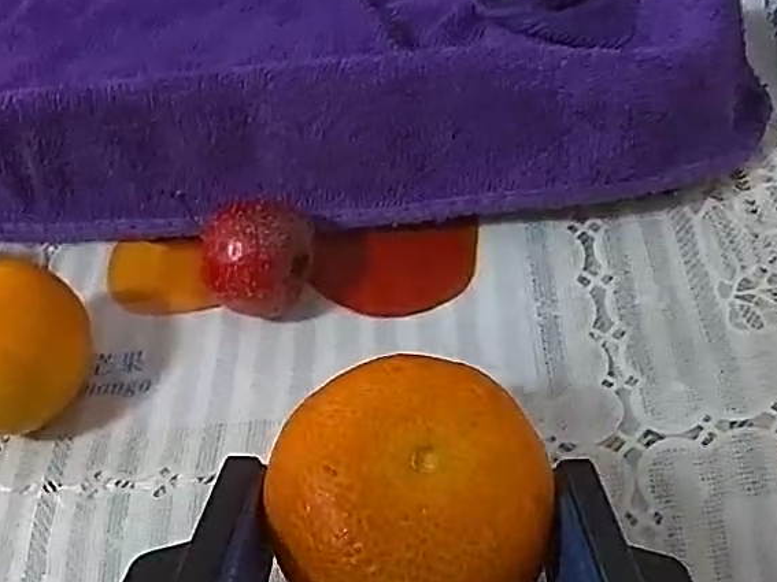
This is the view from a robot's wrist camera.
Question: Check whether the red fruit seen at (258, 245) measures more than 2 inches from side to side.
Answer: No.

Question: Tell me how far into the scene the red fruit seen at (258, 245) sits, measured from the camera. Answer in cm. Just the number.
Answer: 15.8

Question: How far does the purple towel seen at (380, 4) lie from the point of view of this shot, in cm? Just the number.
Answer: 22.9

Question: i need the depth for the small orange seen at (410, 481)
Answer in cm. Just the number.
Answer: 10.2

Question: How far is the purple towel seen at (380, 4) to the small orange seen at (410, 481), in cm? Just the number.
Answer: 16.2

